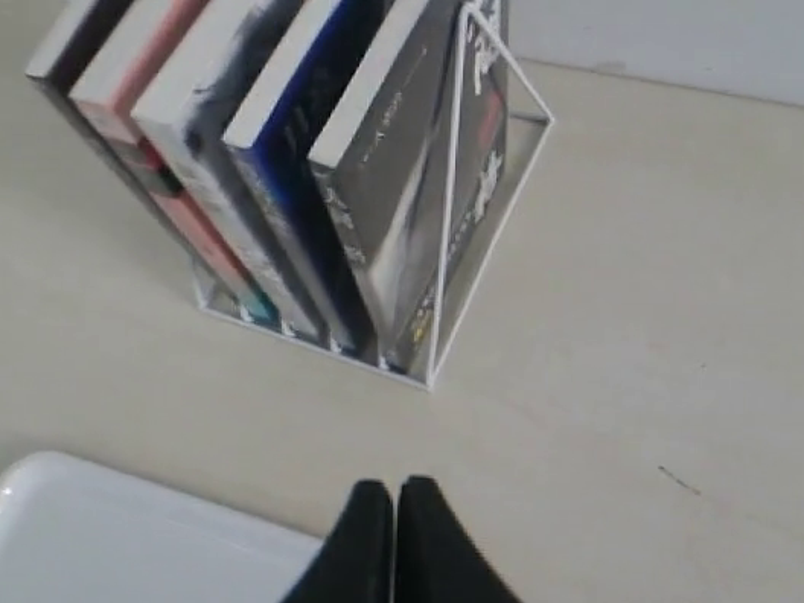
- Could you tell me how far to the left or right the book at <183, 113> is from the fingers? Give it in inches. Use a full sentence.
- Measured sideways from the fingers, the position of the book at <183, 113> is 2.8 in to the left.
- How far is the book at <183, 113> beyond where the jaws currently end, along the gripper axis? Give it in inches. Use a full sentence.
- In the gripper's forward direction, the gap from the tips to the book at <183, 113> measures 6.6 in.
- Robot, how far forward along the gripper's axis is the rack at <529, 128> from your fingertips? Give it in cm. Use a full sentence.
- Along where the gripper points, the separation between its tips and the rack at <529, 128> is 39.2 cm.
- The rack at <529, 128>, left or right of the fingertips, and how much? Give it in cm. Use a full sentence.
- The off-center distance of the rack at <529, 128> from the gripper centerline is 8.8 cm to the right.
